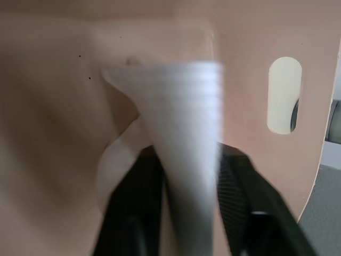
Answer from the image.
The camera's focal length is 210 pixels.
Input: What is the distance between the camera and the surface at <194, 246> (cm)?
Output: Approximately 7.4 cm.
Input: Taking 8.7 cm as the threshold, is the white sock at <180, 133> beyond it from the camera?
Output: Nope.
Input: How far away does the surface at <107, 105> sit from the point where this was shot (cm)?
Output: Approximately 11.5 cm.
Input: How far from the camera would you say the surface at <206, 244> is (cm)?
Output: Approximately 7.4 cm.
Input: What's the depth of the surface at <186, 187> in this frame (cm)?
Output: Approximately 6.6 cm.
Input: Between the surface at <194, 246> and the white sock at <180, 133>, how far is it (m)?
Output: Approximately 0.042 m.
